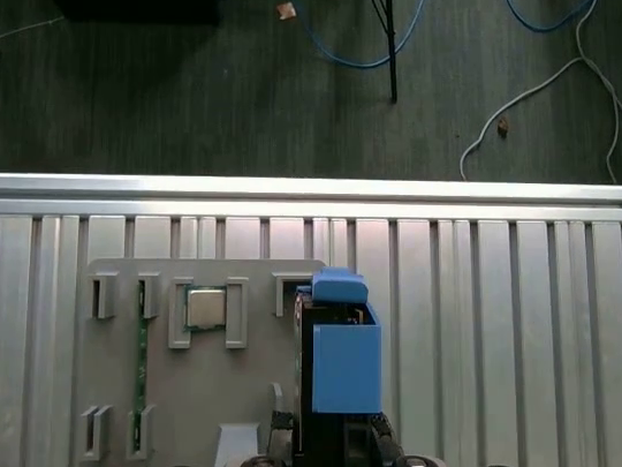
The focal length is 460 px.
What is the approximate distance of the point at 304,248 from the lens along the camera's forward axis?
0.417 m

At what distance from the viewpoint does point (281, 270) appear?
40.2cm

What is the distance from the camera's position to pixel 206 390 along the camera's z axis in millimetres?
383

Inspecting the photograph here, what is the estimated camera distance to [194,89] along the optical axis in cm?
123.6

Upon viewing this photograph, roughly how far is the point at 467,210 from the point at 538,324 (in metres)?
0.128

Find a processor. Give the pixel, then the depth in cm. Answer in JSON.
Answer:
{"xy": [206, 309], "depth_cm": 38.1}

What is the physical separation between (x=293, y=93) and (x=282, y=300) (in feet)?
3.232

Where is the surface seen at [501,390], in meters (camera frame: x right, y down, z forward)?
(0.177, 0.145, 0.423)

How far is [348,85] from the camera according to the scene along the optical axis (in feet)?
4.238

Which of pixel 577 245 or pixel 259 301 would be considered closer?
pixel 259 301

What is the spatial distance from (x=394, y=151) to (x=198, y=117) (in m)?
0.550

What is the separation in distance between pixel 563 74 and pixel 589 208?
1142 mm

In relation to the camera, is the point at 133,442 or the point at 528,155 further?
the point at 528,155

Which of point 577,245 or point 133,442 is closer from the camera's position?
point 133,442

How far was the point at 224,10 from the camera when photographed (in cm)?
126.7

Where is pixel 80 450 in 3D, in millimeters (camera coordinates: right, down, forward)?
(-181, 170, 351)

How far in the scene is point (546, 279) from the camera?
439mm

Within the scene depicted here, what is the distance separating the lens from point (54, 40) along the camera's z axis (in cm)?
121.0
